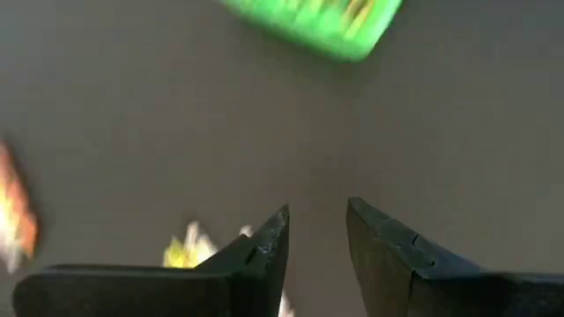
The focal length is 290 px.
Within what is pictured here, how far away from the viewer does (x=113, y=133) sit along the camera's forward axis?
0.225 metres

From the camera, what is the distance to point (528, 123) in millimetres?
200

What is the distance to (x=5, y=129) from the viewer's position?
232mm

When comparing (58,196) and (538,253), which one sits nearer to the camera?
(538,253)

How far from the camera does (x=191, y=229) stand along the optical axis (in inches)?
8.76

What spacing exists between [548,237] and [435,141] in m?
0.105

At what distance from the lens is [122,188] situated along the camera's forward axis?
0.226 metres

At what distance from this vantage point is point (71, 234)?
23.1cm

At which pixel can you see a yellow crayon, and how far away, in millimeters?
(183, 252), 223 millimeters

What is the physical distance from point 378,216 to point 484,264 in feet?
0.583

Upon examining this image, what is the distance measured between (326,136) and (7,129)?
25.9 centimetres

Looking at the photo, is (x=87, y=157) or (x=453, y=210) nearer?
(x=453, y=210)

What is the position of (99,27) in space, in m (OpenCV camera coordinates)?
(-0.146, -0.105, 0.222)

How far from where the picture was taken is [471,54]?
201 millimetres

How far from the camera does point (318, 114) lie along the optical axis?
0.211 m

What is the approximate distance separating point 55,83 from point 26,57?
3.1 cm

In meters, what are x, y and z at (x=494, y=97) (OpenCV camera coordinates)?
(0.150, -0.046, 0.201)
